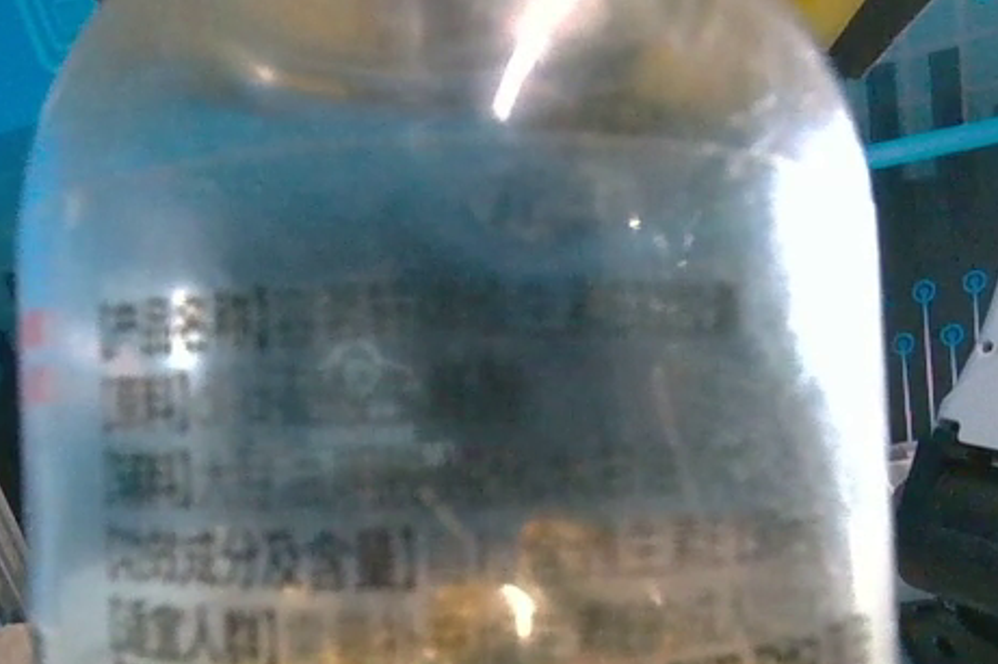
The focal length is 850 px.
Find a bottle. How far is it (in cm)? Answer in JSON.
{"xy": [451, 334], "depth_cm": 4.8}
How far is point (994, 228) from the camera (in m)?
0.617
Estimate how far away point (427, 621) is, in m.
0.046
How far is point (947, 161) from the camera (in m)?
0.604
